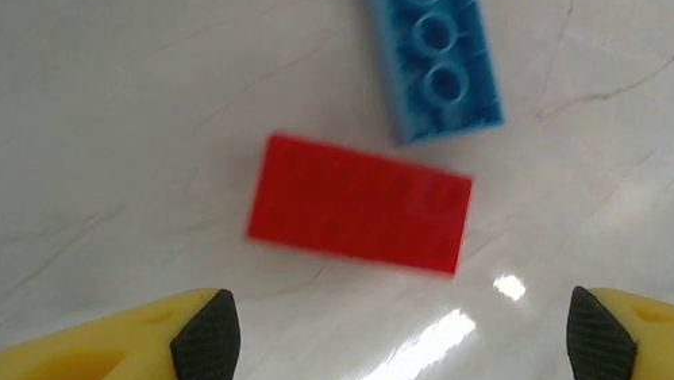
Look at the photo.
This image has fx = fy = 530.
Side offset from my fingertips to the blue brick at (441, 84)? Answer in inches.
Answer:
Roughly 0.5 in right for the blue brick at (441, 84).
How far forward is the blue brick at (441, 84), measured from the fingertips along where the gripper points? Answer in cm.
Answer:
Something like 8.4 cm.
